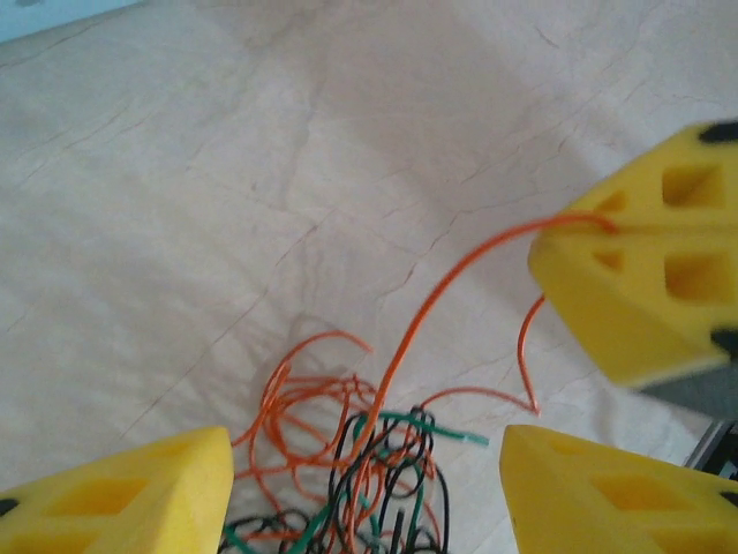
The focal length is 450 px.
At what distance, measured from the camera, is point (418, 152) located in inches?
9.09

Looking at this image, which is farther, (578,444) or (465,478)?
(465,478)

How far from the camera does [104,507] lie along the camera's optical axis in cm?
7.0

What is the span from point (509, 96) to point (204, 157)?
0.18m

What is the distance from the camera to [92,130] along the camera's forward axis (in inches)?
6.51

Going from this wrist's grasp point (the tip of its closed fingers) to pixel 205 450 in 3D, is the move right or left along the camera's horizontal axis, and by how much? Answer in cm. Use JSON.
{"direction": "left", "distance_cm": 2.8}

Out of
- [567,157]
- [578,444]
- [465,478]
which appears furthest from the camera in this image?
[567,157]

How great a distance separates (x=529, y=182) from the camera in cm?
26.6

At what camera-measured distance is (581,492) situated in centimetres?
6.4

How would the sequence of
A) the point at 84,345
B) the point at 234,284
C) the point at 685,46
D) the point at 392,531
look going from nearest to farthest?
the point at 84,345, the point at 234,284, the point at 392,531, the point at 685,46

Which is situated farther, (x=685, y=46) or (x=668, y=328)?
(x=685, y=46)

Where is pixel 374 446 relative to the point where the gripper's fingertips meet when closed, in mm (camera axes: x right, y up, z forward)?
(4, -37, 103)

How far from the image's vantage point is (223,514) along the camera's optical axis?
8.9 centimetres

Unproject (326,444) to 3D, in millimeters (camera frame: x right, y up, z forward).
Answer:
(-16, -74, 200)

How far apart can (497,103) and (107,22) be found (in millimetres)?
195

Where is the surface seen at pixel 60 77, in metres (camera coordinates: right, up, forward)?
(-0.109, 0.072, 0.162)

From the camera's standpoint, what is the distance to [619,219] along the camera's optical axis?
91mm

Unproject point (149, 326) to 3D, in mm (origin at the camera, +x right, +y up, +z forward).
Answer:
(-81, -18, 171)

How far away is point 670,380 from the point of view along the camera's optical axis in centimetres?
8.9

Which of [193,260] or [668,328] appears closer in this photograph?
[668,328]

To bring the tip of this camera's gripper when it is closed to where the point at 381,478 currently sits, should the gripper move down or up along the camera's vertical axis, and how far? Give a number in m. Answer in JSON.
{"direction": "down", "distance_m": 0.054}

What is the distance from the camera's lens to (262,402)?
18.9 centimetres

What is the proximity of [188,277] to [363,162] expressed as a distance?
0.316 feet

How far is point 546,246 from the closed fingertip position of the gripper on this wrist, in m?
0.06

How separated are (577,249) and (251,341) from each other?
135mm

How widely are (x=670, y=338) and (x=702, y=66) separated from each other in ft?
1.31

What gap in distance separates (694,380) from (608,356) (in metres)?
0.02
